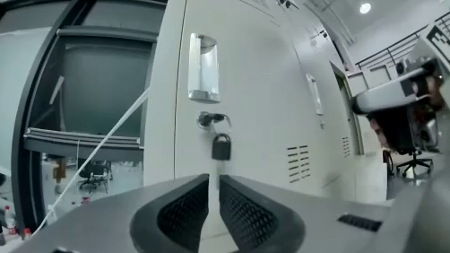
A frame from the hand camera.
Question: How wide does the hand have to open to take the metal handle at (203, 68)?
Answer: 4.2 centimeters

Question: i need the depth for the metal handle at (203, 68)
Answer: Somewhere near 17.7 centimeters.

